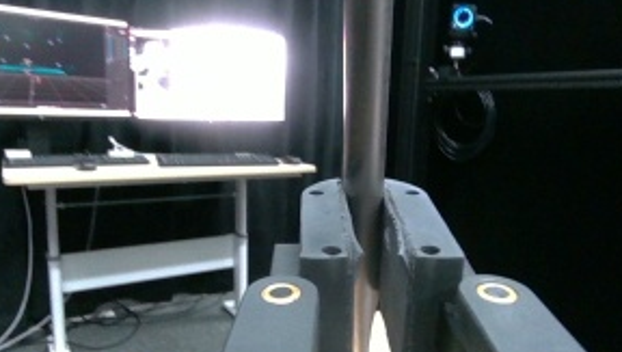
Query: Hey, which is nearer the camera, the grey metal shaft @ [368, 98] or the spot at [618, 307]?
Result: The grey metal shaft @ [368, 98].
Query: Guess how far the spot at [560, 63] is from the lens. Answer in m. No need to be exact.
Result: Around 1.30 m.
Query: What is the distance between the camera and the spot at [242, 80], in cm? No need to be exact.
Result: Around 197 cm.
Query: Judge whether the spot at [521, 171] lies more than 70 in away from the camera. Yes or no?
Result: No.
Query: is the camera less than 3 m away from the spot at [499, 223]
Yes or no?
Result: Yes.
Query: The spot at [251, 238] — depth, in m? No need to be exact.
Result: Around 2.38 m.
